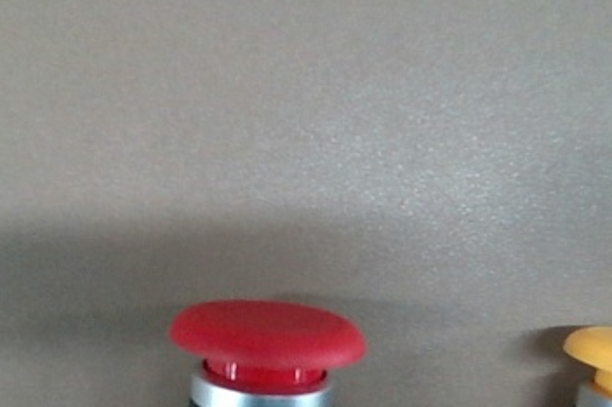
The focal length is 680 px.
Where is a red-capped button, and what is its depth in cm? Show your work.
Pixel: (259, 345)
Edges: (170, 338), (365, 353)
Span in the image = √((365 - 170)² + (353 - 338)²) = 196 px
Physical span ≈ 3.7 cm
Depth = focal length × physical span / span in the image = 680 × 3.7 / 196 = 12.8 cm
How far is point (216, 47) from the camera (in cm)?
15.3
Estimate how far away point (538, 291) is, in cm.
16.0
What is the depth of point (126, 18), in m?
0.15
